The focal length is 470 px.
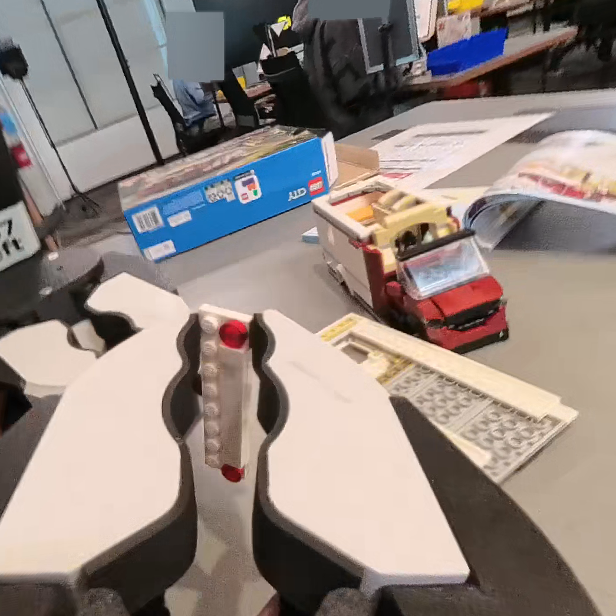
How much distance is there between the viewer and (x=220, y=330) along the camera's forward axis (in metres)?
0.133

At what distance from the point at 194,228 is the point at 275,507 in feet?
1.849

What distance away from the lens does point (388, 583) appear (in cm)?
6.2

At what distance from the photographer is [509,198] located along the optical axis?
0.383 m

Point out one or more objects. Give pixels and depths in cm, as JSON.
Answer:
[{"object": "long white plate", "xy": [226, 393], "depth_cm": 14.4}]

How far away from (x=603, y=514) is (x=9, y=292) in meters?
0.268

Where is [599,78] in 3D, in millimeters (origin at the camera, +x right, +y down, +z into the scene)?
(2151, -1723, 4299)

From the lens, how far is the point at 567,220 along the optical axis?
43.2cm

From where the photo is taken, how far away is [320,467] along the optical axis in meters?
0.078

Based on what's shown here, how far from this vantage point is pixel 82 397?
0.283ft

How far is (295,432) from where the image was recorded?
0.085 meters

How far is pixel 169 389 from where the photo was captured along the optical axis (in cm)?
9.2

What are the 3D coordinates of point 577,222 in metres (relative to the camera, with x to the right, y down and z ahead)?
(0.203, -0.062, 0.425)
